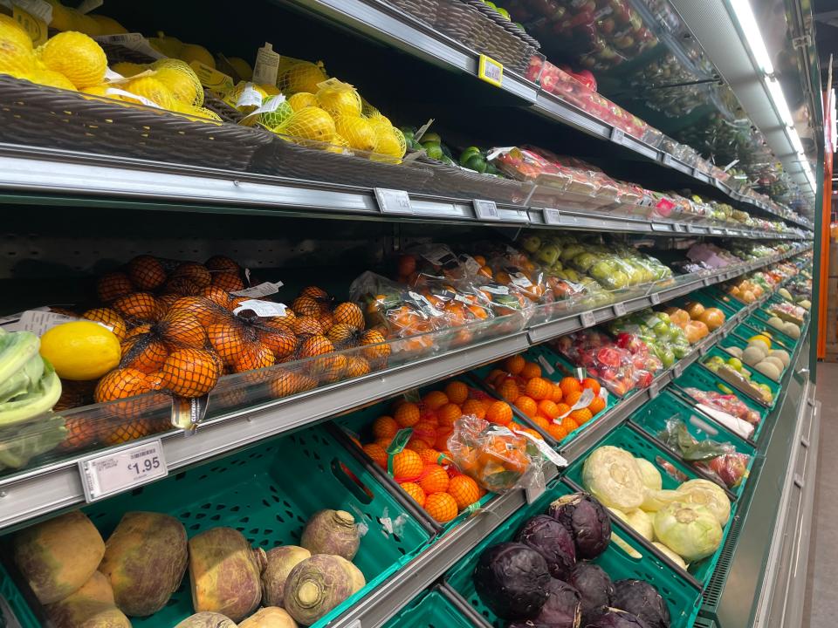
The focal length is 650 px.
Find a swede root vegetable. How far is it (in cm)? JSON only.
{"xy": [332, 534], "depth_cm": 102.9}
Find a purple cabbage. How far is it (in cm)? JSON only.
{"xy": [512, 580], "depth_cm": 112.0}
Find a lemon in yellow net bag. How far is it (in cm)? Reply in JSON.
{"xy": [75, 58], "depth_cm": 73.7}
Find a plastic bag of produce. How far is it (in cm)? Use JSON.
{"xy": [495, 455], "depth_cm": 122.9}
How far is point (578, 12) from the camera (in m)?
1.597
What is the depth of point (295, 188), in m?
0.858
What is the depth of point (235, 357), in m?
0.869
